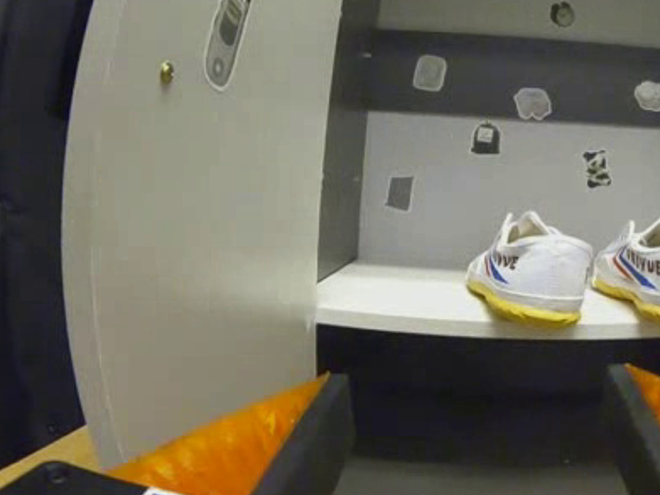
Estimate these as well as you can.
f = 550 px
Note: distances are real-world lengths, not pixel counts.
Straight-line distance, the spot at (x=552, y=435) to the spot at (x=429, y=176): 38.8 cm.
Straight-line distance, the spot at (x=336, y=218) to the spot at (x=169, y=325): 39.5 cm.
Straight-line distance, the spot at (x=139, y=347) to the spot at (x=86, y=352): 2.5 cm.
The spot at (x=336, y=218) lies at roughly 58.3 cm from the camera.
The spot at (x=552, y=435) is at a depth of 51.6 cm.
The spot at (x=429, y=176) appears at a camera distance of 67.6 cm.
